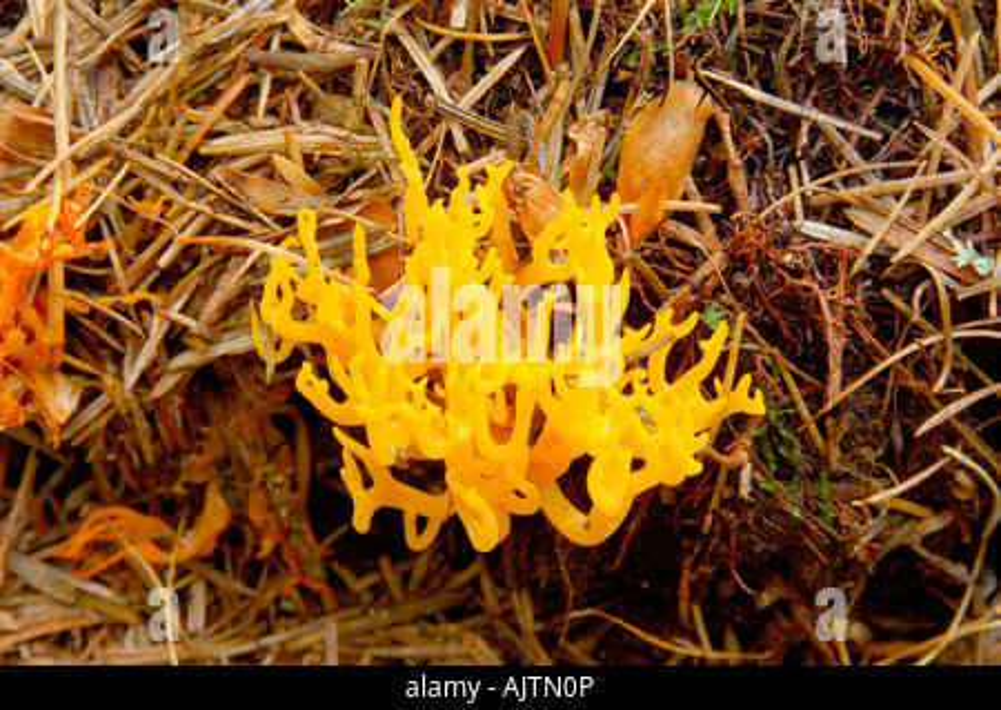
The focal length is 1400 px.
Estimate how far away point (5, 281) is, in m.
0.17
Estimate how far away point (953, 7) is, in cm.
17.8
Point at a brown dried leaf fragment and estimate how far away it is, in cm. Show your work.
Position in the image: (661, 154)
Opposite edges: (630, 243), (688, 83)
Size in the image = √((688 − 630)² + (243 − 83)²) = 170 px
Actual size ≈ 2.1 cm
Distance = focal length × actual size / size in the image = 1400 × 2.1 / 170 = 17.3 cm
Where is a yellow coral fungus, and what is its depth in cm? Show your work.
Position in the image: (494, 372)
Opposite edges: (268, 288), (704, 444)
Size in the image = √((704 − 268)² + (444 − 288)²) = 463 px
Actual size ≈ 5.1 cm
Distance = focal length × actual size / size in the image = 1400 × 5.1 / 463 = 15.4 cm
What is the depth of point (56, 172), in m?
0.18
